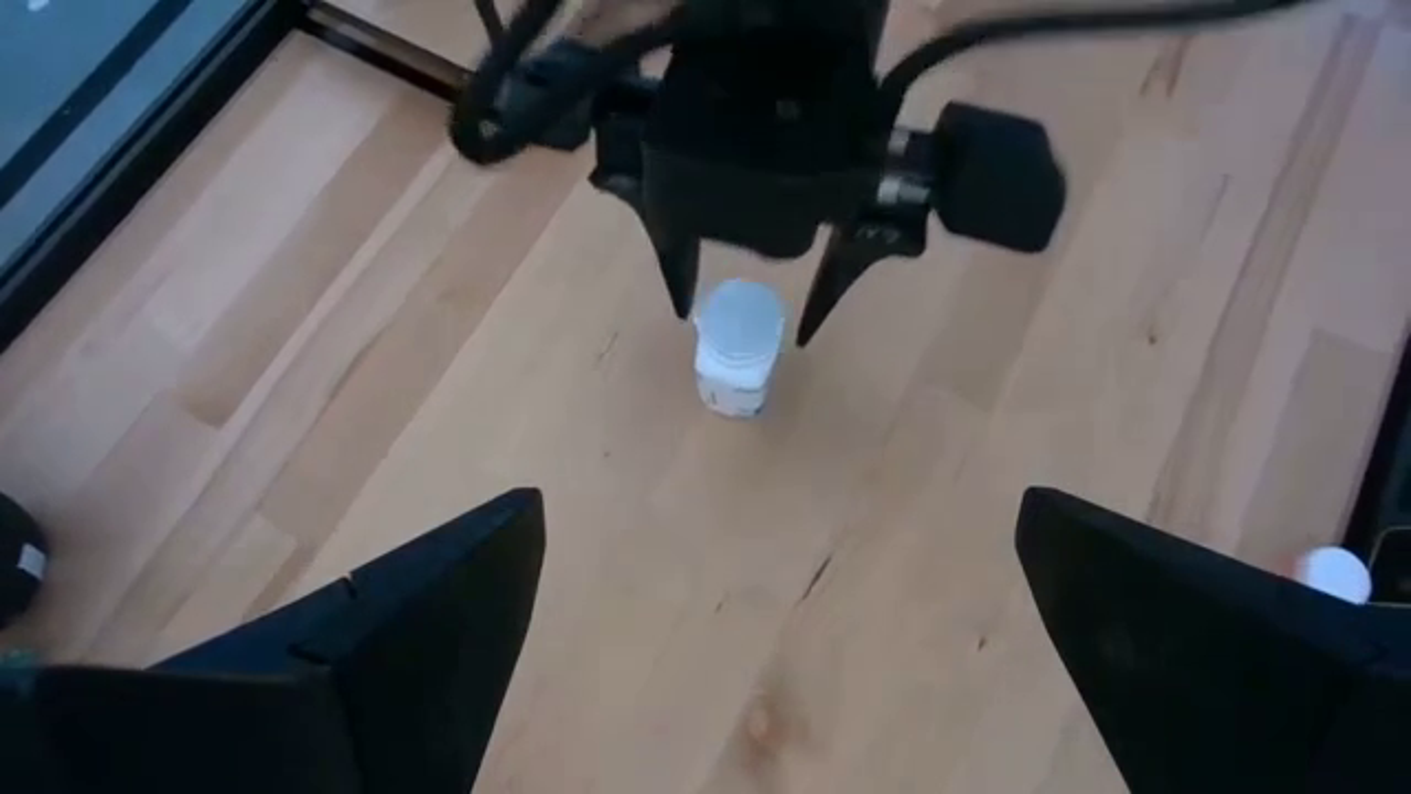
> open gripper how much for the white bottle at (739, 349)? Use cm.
~4.0cm.
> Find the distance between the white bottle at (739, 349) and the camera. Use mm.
~324mm.
